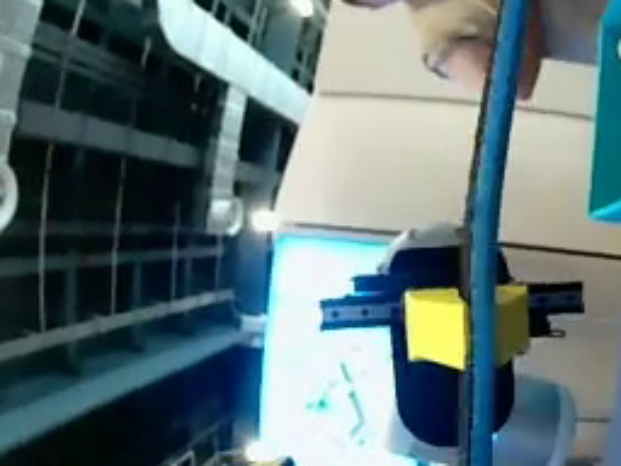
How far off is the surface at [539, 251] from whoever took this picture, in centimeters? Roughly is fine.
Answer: ~179 centimeters.
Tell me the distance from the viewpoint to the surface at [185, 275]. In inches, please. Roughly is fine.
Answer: ~236 inches.
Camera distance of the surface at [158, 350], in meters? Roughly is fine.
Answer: ~5.38 meters.
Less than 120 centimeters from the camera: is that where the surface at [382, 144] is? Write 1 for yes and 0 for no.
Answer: 0
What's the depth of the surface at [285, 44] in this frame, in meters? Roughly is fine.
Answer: ~5.85 meters.
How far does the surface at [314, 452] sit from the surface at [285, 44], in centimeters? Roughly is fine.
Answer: ~502 centimeters.
